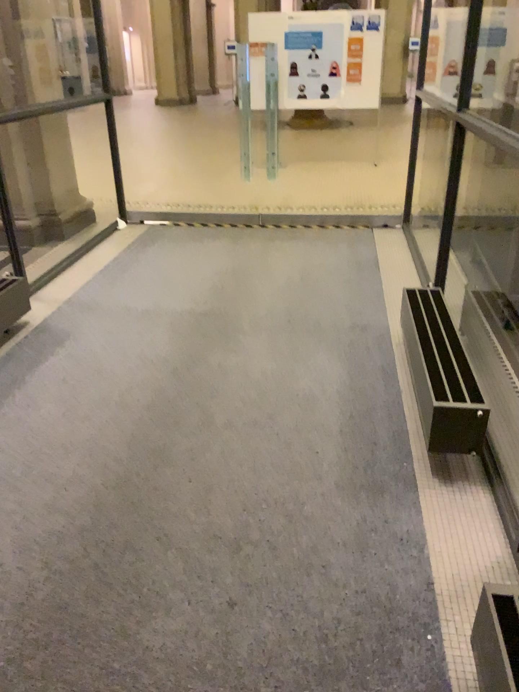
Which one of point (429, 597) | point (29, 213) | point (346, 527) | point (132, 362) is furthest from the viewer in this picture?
point (29, 213)

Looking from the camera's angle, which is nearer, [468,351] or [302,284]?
[468,351]

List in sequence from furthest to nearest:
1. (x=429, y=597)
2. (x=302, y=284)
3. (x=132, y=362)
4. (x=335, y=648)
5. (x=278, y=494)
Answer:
1. (x=302, y=284)
2. (x=132, y=362)
3. (x=278, y=494)
4. (x=429, y=597)
5. (x=335, y=648)

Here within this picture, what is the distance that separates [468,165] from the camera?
434cm

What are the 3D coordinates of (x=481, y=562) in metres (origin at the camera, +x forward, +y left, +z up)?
(1.78, -0.69, -0.69)

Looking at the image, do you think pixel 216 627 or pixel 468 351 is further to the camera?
pixel 468 351

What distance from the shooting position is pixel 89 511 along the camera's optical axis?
80.2 inches

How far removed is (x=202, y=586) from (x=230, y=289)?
246 centimetres

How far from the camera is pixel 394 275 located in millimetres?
4086

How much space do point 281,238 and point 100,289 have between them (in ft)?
5.50

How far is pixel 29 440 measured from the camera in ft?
7.99

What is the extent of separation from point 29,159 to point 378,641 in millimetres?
4736

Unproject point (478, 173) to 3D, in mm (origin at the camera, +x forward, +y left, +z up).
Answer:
(4270, -1640, 1233)

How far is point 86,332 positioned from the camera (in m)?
3.37

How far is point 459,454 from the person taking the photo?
2225 mm

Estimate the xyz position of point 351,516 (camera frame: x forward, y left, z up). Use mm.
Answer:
(1990, -323, -618)

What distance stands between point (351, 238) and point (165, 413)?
2.84m

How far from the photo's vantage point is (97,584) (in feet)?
5.73

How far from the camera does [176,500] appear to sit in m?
2.08

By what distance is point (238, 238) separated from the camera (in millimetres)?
4949

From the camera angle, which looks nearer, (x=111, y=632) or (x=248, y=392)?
(x=111, y=632)

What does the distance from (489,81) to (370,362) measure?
2672mm

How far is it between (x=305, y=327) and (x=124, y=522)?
1.72 meters
